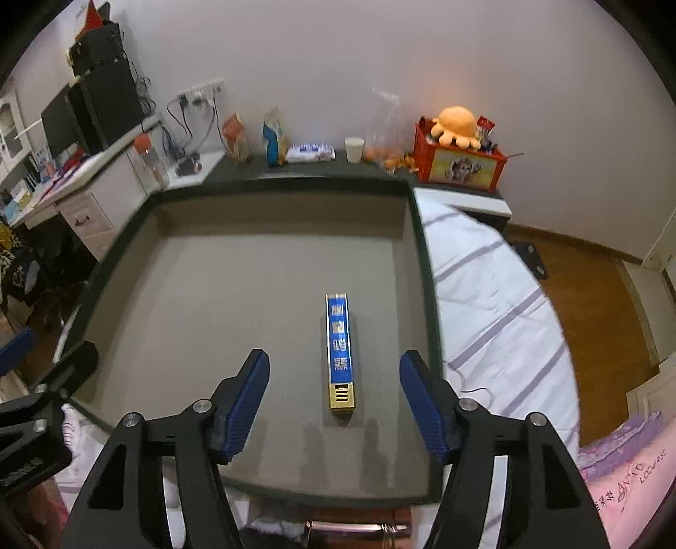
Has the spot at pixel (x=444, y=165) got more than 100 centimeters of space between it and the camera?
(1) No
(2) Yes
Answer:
1
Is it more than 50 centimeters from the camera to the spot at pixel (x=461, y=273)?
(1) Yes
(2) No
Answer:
2
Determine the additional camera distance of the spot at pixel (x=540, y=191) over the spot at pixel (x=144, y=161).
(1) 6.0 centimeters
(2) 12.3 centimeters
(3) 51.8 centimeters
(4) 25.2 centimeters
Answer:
4
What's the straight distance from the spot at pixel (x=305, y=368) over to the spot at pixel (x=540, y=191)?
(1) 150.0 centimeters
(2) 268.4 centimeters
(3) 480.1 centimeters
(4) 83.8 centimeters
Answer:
1
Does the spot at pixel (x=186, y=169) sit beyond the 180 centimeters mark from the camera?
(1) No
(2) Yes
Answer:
1
